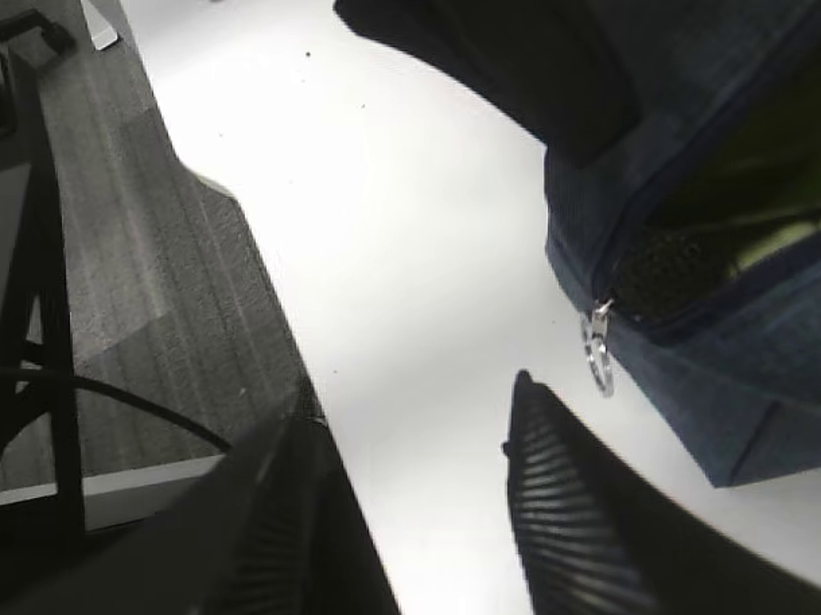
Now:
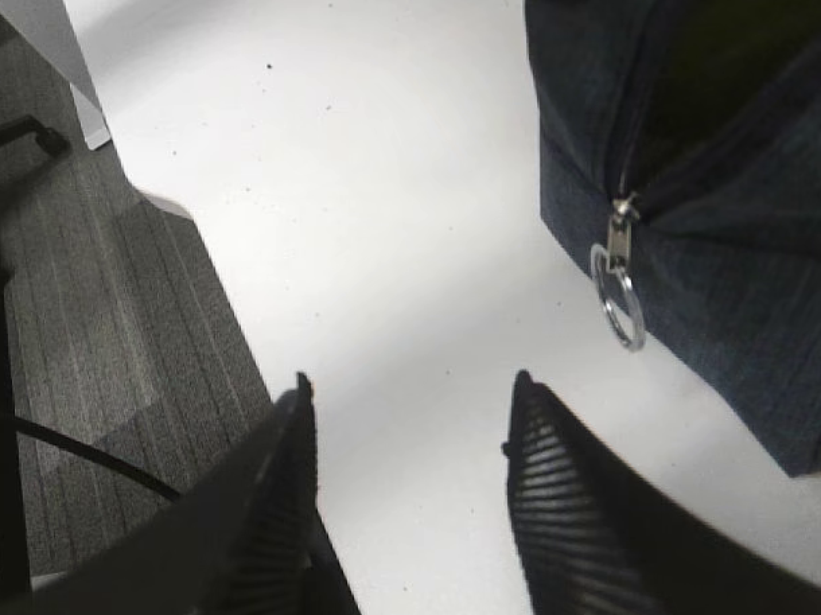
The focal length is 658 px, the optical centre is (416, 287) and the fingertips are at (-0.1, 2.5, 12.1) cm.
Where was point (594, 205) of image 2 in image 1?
[583, 293]
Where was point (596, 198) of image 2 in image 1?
[585, 291]
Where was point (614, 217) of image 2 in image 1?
[596, 311]
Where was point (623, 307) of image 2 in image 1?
[600, 361]
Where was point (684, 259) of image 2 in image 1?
[644, 344]
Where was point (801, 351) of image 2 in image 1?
[724, 413]
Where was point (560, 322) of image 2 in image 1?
[552, 340]
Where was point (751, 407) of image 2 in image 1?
[690, 439]
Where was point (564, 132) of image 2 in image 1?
[565, 244]
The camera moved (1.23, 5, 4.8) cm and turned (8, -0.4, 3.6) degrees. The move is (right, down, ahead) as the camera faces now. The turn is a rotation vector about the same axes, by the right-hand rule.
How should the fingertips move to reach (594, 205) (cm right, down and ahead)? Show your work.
In image 1: (583, 293)
Lens distortion: small
Without the rotation = (583, 293) rotated by (-8, 0.4, -3.6) degrees = (593, 375)
Shift in y = 375 - 205 = 170 px
Pixels from centre = 375 - 287 = 88 px
Depth = (focal length × move down - pixels from centre × move ahead) / shift = (658 × 5 - 88 × 4.8) / 170 = (3290 - 422.4) / 170 = 2867.6 / 170 = 16.9 cm
Right of the camera = (x - centre x) × depth / focal length = (594 - 416) × 16.9 / 658 = 4.6 cm
Down from the camera = (y - centre y) × depth / focal length = (205 - 287) × 16.9 / 658 = -2.1 cm
Offset = (right, down, depth) - fingertips = (4.6, -2.1, 16.9) - (-0.1, 2.5, 12.1) = (4.7, -4.6, 4.8) cm
Would the fingertips close on that exact spot? no
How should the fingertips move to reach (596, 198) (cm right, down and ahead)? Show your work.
In image 1: (585, 291)
Lens distortion: small
Without the rotation = (585, 291) rotated by (-8, 0.4, -3.6) degrees = (594, 373)
Shift in y = 373 - 198 = 175 px
Pixels from centre = 373 - 287 = 86 px
Depth = (focal length × move down - pixels from centre × move ahead) / shift = (658 × 5 - 86 × 4.8) / 175 = (3290 - 412.8) / 175 = 2877.2 / 175 = 16.4 cm
Right of the camera = (x - centre x) × depth / focal length = (596 - 416) × 16.4 / 658 = 4.5 cm
Down from the camera = (y - centre y) × depth / focal length = (198 - 287) × 16.4 / 658 = -2.2 cm
Offset = (right, down, depth) - fingertips = (4.5, -2.2, 16.4) - (-0.1, 2.5, 12.1) = (4.6, -4.7, 4.3) cm
Would the fingertips close on that exact spot? no
